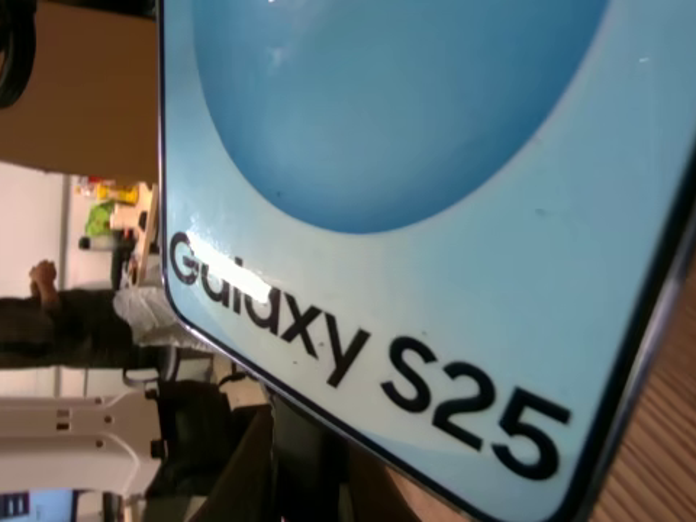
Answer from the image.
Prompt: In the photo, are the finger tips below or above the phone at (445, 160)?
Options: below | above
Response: below

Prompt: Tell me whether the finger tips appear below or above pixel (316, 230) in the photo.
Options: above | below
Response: below

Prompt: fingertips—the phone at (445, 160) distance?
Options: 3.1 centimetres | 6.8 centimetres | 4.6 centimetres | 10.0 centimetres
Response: 6.8 centimetres

